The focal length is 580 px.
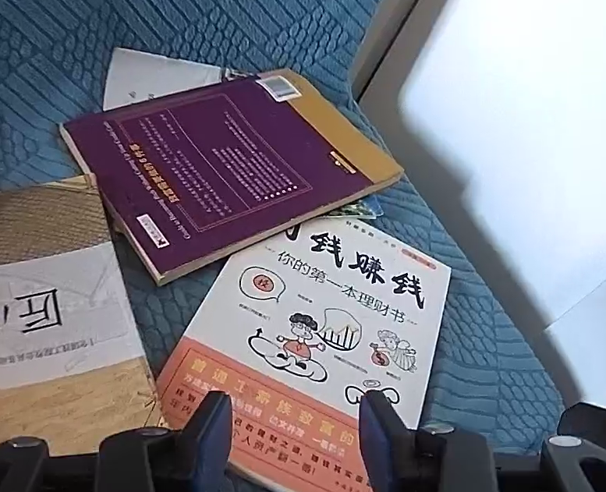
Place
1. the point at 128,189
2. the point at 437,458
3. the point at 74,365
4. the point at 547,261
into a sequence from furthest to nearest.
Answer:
1. the point at 547,261
2. the point at 128,189
3. the point at 74,365
4. the point at 437,458

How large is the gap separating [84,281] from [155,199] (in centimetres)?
8.3

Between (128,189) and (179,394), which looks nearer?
(179,394)

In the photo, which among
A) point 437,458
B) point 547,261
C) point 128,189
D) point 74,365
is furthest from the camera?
point 547,261

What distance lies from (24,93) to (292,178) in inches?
8.39

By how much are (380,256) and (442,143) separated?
225 mm

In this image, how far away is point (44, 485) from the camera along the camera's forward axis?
3.27 inches

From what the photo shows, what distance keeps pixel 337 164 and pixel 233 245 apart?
0.399 ft

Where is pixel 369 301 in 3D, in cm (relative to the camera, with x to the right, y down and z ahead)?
(4.5, 3.7, 40.3)

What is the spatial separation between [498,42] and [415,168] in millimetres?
174

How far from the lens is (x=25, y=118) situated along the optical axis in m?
0.40

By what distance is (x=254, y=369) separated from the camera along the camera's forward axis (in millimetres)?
336

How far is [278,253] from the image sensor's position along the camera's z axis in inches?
15.81

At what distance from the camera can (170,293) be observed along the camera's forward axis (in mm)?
361

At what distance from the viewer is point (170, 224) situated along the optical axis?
0.38 metres

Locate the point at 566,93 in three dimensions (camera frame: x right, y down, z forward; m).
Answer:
(0.227, -0.134, 0.471)

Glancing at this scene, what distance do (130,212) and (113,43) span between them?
0.16 metres

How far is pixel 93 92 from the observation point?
1.418 feet

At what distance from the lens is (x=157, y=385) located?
310 millimetres

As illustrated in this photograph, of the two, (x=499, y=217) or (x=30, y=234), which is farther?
(x=499, y=217)

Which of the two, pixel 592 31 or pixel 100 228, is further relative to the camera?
pixel 592 31

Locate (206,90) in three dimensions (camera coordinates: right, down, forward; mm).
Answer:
(-78, -126, 472)

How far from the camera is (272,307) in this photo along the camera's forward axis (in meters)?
0.37
